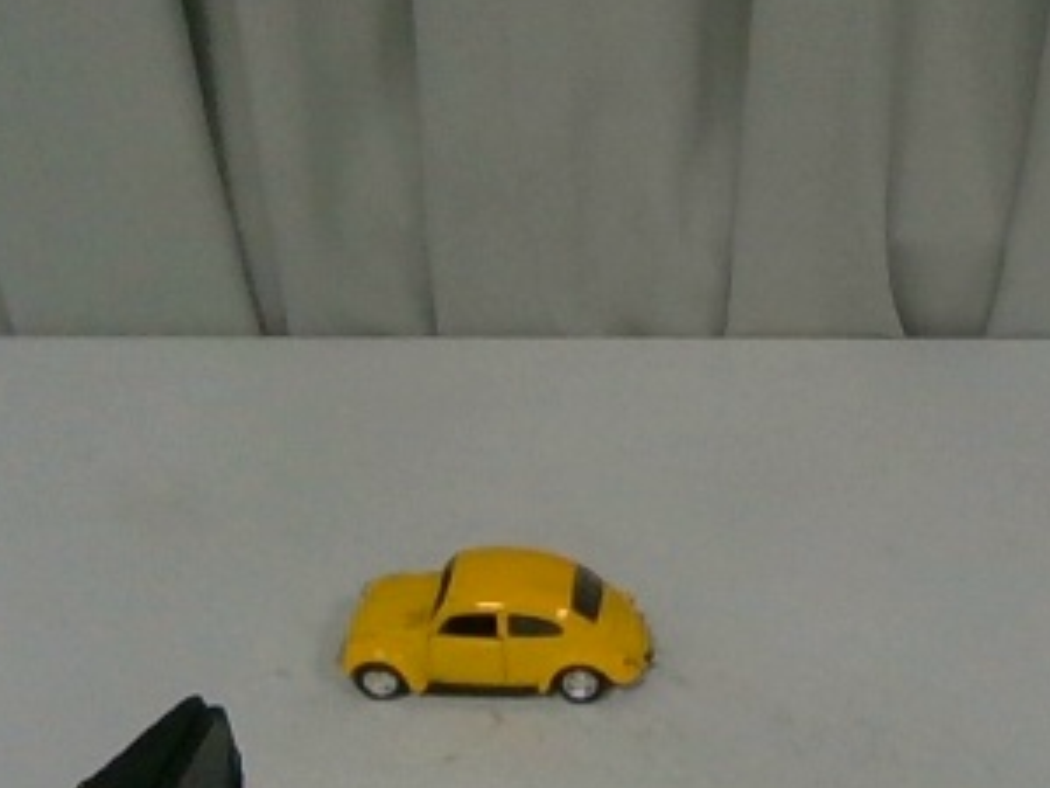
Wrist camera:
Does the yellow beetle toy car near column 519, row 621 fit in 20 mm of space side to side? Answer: no
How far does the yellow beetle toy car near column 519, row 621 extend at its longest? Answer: I make the yellow beetle toy car near column 519, row 621 about 96 mm.
